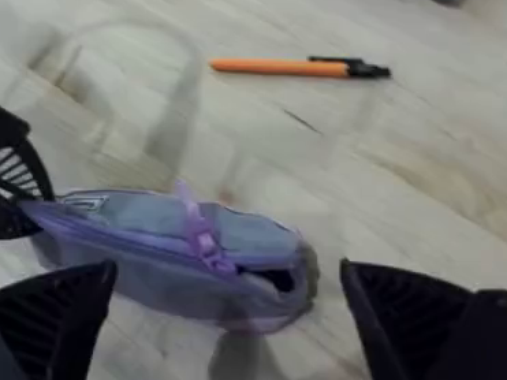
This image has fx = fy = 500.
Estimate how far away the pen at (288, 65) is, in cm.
40.4
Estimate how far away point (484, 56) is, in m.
0.376
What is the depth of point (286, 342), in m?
0.369
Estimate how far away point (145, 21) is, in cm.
45.2
